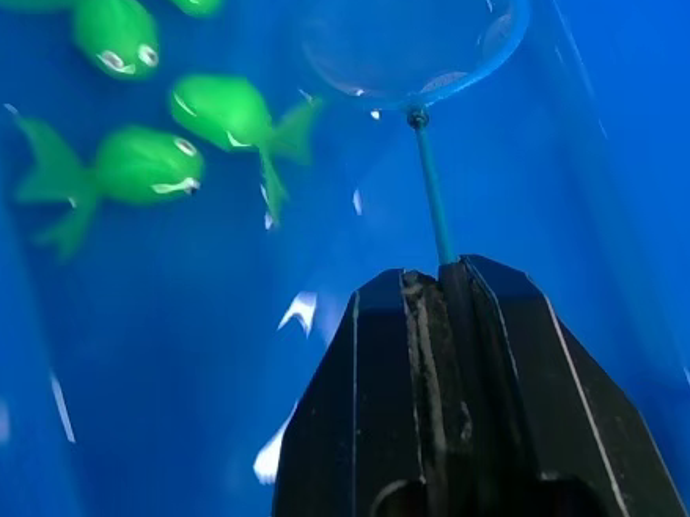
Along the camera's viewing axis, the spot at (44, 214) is 14.9 centimeters out.
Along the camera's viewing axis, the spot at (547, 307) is 7.1 centimeters out.
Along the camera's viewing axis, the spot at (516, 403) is 6.1 centimeters out.
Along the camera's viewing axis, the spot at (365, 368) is 6.6 centimeters out.
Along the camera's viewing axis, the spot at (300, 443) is 6.1 centimeters out.
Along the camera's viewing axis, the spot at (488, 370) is 6.8 centimeters out.
